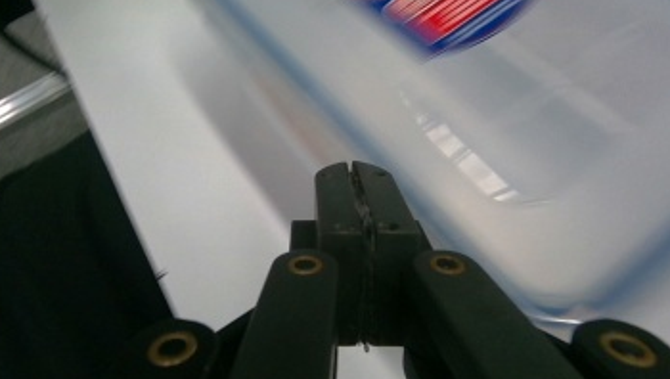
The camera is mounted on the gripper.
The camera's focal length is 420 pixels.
Give the depth of the surface at 659,142 relative to the camera. (in mm) Just the number. 186
I'd like the distance from the camera to the surface at 18,62. (in mm) Just the number. 1182
Estimate the extra distance from the camera to the surface at 265,46 compared with the surface at 617,341. (in mm) Just the number. 78
Tell me how far into the scene the surface at 0,58 sits, measured from the camera. (in mm) Just the number. 1192
Distance between the surface at 265,46 and the surface at 475,332 please
(in mm) Just the number. 112
